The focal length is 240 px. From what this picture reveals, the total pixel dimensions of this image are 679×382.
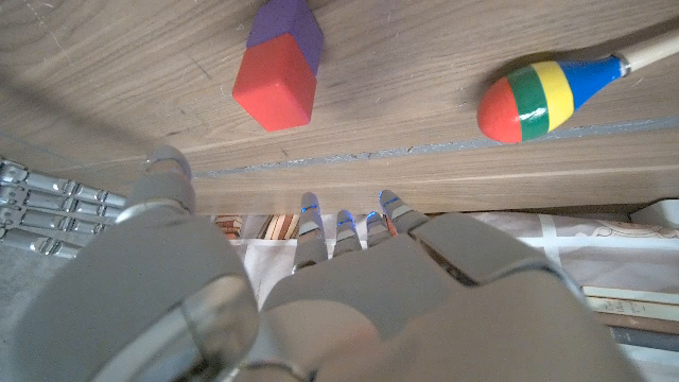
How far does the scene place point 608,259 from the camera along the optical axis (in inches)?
15.03

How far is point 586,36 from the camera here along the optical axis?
0.585 ft

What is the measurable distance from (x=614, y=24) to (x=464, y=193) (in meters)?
0.288

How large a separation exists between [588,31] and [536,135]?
0.235 ft

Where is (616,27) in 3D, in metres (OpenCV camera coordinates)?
(0.203, -0.112, 0.171)

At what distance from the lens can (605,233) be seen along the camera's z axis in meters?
0.388

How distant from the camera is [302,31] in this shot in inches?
6.76

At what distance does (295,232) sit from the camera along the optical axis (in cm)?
68.3

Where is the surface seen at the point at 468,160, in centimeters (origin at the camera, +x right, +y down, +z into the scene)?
(19.3, -4.7, 34.1)

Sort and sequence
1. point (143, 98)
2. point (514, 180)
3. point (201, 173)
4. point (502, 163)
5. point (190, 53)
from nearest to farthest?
point (190, 53) → point (143, 98) → point (502, 163) → point (514, 180) → point (201, 173)

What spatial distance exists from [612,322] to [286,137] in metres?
0.552

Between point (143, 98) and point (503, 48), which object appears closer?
point (503, 48)

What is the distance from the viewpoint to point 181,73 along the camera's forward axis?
0.858 feet

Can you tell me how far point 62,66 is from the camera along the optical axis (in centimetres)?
27.4

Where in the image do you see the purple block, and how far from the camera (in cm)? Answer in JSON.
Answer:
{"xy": [283, 25], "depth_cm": 16.1}

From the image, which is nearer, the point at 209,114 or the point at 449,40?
the point at 449,40

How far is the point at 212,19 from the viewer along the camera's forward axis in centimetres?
20.3

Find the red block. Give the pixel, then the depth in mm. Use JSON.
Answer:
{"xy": [277, 90], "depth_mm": 150}

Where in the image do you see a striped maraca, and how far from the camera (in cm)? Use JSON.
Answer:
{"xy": [532, 96], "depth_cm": 18.1}

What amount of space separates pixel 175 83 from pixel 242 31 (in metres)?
0.123
